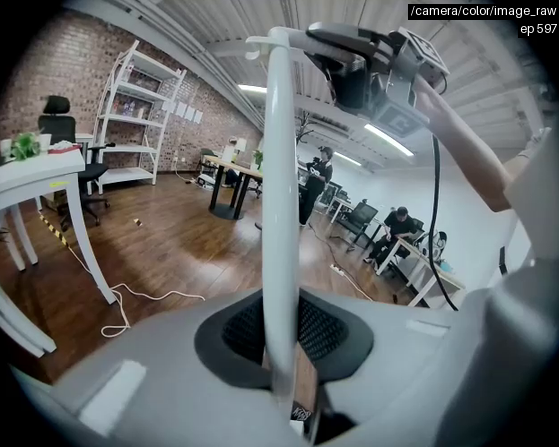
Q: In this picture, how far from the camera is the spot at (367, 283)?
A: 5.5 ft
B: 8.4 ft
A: A: 5.5 ft
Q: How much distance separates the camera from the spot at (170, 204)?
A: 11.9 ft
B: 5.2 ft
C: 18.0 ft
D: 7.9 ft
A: B: 5.2 ft
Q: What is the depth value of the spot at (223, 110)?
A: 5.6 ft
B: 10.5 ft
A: B: 10.5 ft
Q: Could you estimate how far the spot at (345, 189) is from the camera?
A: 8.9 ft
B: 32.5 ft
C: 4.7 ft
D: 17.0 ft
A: D: 17.0 ft
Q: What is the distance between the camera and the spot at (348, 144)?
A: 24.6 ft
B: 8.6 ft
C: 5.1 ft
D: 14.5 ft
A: D: 14.5 ft
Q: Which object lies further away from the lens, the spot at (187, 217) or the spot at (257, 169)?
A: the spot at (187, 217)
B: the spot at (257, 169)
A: B: the spot at (257, 169)
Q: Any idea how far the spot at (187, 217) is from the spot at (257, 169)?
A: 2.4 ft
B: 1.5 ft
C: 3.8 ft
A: C: 3.8 ft
